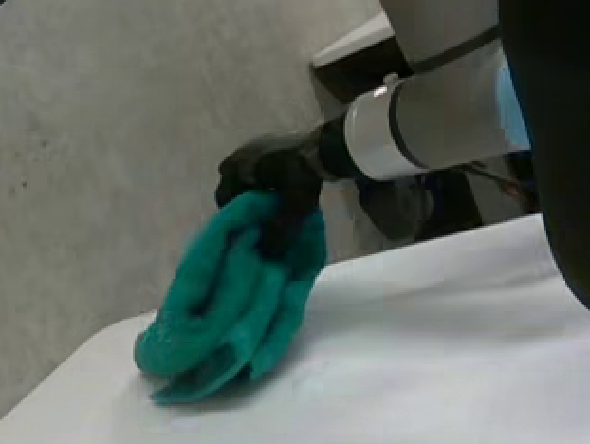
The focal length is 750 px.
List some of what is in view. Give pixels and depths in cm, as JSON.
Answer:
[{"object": "green towel", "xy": [230, 306], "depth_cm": 57.5}]

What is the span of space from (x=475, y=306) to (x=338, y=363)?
0.11 m

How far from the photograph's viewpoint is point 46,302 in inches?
34.61

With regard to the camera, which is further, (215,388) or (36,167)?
(36,167)

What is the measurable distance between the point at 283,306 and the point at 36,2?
0.64 meters

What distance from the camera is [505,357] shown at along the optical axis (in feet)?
1.63

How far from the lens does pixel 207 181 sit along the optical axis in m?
1.26

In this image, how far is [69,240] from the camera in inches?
37.01

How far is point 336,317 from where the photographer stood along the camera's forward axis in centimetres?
66.2

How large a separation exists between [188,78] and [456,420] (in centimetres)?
95.3

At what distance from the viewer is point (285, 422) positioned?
52.7 cm

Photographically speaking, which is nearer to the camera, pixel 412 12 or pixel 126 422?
pixel 412 12

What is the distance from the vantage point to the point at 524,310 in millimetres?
546

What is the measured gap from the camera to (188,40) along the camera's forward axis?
4.328ft

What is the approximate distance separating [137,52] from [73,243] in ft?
1.25

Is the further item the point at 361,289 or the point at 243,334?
the point at 361,289

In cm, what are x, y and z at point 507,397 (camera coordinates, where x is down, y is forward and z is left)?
(10.4, 45.7, -12.4)

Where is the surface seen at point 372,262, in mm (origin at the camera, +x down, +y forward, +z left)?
(40, 749, -74)
